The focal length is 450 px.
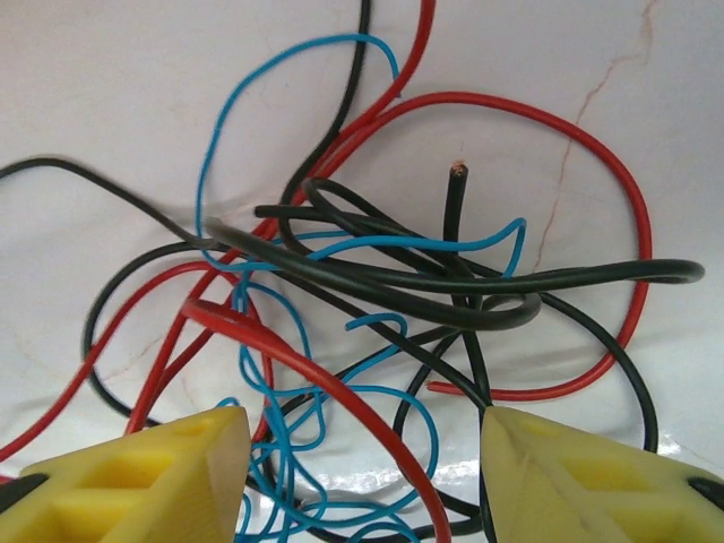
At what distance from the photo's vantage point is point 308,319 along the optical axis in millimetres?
151

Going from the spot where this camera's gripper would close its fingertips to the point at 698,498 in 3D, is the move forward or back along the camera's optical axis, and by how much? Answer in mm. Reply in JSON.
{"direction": "back", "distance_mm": 35}

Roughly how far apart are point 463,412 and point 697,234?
8.4cm

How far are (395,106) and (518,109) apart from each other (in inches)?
1.42

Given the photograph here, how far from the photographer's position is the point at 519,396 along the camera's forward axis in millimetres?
134

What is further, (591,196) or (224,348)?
(224,348)

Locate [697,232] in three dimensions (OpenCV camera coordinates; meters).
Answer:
(0.093, -0.011, 0.121)

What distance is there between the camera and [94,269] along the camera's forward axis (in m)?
0.170

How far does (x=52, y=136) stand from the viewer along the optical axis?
0.553ft

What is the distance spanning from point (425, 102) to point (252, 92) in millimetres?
58

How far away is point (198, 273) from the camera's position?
159 mm

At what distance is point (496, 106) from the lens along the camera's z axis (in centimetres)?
12.9

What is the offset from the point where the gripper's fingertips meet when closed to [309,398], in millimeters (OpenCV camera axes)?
(-19, 10, 58)

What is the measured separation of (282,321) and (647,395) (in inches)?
4.46

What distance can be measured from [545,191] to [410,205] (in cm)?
4.0

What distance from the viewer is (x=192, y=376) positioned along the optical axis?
163 millimetres

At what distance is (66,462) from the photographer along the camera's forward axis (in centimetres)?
6.9

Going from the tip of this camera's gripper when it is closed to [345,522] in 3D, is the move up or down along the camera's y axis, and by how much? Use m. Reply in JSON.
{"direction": "down", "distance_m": 0.053}

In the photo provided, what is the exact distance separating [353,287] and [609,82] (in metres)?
0.104

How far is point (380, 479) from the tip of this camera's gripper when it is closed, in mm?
67

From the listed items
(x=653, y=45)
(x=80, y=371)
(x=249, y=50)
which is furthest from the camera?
(x=80, y=371)

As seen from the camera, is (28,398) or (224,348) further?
(28,398)

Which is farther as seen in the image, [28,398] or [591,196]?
[28,398]

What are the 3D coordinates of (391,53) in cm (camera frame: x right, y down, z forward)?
(1.0, -6.7, 13.6)

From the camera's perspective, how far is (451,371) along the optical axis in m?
0.127

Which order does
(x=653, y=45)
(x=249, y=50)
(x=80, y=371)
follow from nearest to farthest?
(x=653, y=45), (x=249, y=50), (x=80, y=371)

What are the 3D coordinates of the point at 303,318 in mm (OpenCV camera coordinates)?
(-19, 16, 151)
